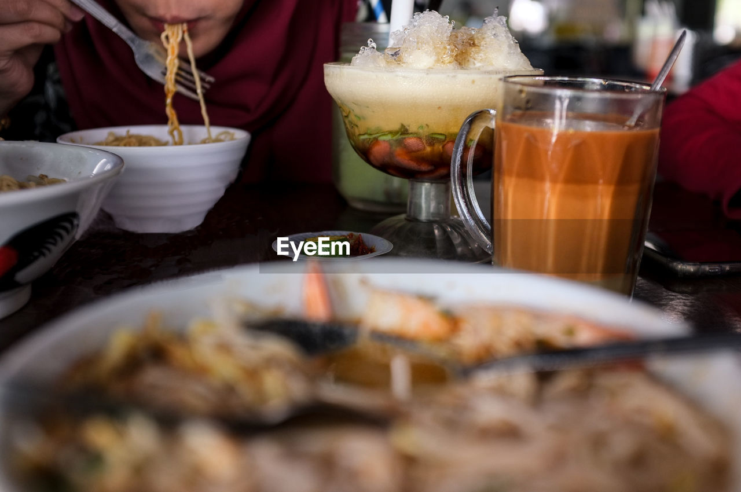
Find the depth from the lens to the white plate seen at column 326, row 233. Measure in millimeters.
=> The z-distance from the camera to the white plate seen at column 326, row 233 is 643 millimeters.
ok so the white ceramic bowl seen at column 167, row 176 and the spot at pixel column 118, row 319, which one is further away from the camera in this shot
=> Of the white ceramic bowl seen at column 167, row 176 and the spot at pixel column 118, row 319, the one with the larger depth is the white ceramic bowl seen at column 167, row 176.
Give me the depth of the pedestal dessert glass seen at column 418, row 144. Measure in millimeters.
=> Seen from the camera, the pedestal dessert glass seen at column 418, row 144 lies at a depth of 626 millimeters.
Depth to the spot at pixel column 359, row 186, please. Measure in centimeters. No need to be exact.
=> The distance from the camera to the spot at pixel column 359, row 186 is 74 centimeters.
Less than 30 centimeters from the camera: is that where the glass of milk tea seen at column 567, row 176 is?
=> no
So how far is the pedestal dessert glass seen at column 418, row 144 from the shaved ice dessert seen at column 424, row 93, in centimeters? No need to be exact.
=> Measured in 3D, the distance from the pedestal dessert glass seen at column 418, row 144 to the shaved ice dessert seen at column 424, row 93 is 4 centimeters.
